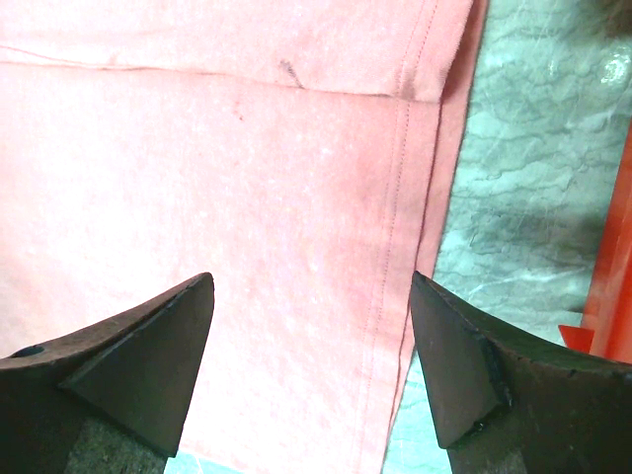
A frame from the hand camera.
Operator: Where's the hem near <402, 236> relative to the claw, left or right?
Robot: right
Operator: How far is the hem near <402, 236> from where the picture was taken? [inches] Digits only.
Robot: 7.9
